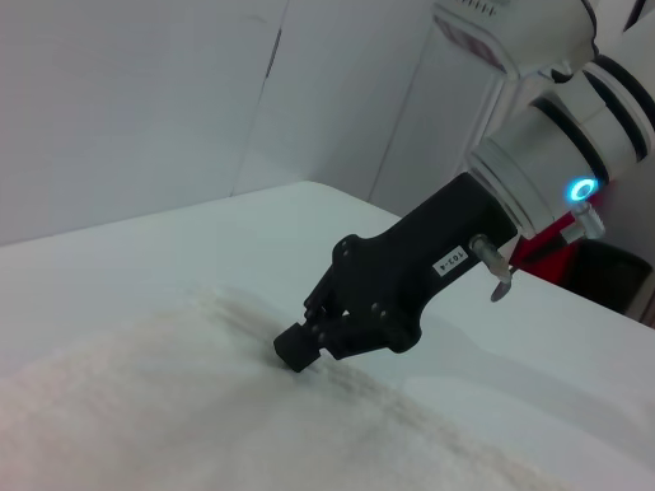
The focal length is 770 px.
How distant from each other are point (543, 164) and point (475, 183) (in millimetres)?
36

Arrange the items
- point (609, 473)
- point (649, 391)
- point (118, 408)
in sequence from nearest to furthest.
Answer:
point (118, 408) < point (609, 473) < point (649, 391)

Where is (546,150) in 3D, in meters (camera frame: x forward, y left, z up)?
(0.389, -0.107, 0.047)

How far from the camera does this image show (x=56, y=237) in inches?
20.42

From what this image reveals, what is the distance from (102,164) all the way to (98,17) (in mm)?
109

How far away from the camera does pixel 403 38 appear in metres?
0.951

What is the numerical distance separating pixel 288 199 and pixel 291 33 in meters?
0.169

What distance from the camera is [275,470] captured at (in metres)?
0.351

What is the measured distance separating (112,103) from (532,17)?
1.000 feet

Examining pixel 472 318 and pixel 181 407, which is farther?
pixel 472 318

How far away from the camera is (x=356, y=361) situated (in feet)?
1.595

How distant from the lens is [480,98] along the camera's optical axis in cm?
123.6

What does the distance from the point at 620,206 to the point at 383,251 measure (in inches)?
119.65

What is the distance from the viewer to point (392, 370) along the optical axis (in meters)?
0.492

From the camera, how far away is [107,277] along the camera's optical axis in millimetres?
482

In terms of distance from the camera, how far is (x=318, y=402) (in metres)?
0.417

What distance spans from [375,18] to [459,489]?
590mm

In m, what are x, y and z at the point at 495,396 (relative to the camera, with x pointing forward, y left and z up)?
(0.510, -0.108, -0.098)

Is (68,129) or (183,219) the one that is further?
(183,219)

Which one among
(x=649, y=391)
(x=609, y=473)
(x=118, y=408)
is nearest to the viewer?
(x=118, y=408)

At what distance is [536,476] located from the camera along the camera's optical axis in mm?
425

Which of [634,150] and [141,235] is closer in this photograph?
[634,150]

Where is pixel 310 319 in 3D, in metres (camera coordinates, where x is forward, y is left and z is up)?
(0.429, 0.009, -0.041)
